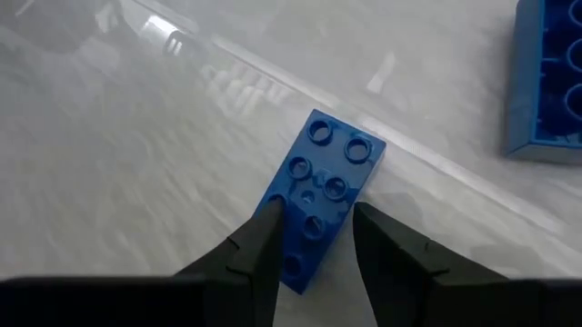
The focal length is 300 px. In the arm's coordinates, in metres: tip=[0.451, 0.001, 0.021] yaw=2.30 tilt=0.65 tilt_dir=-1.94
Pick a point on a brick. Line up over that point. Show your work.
Brick: at (323, 190)
Going straight down, the gripper lands at: (320, 215)
Offset right in the picture ≈ 0.002 m
Offset up in the picture ≈ 0.009 m
Picture right, in the arm's axes = (cos(yaw), sin(yaw)) = (cos(2.30), sin(2.30)) = (-0.666, 0.746)
Picture up, in the arm's axes = (-sin(yaw), cos(yaw)) = (-0.746, -0.666)
Move = offset right * picture right + offset up * picture up = 0.002 * (-0.666, 0.746) + 0.009 * (-0.746, -0.666) = (-0.008, -0.005) m
New position = tip + move = (0.451, 0.001) + (-0.008, -0.005) = (0.443, -0.004) m
Length of the move = sqrt((-0.008)^2 + (-0.005)^2) = 0.009 m
Lined up to begin with (within 0.02 m)? 0.009 < 0.02, so yes
